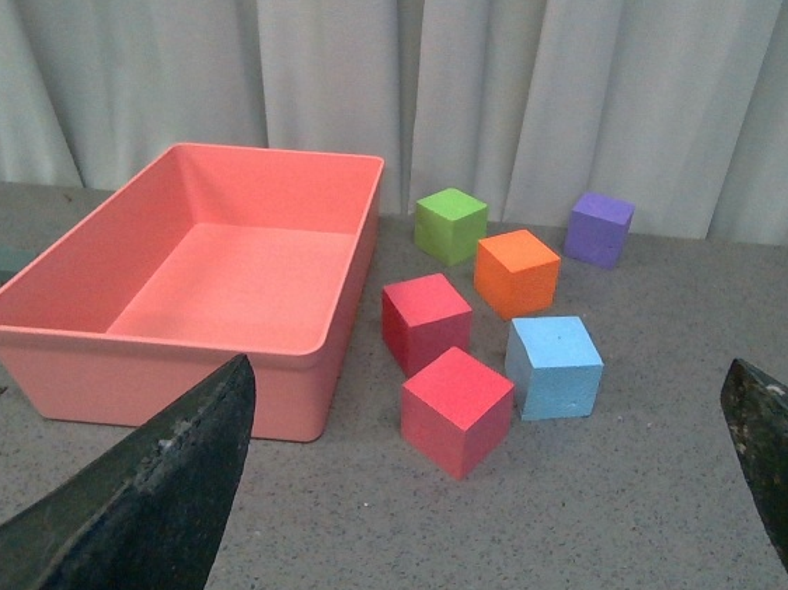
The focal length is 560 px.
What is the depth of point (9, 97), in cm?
69.5
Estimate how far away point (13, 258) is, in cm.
60.6
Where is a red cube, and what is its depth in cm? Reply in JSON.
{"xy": [456, 400], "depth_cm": 39.5}
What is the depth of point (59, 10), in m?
0.660
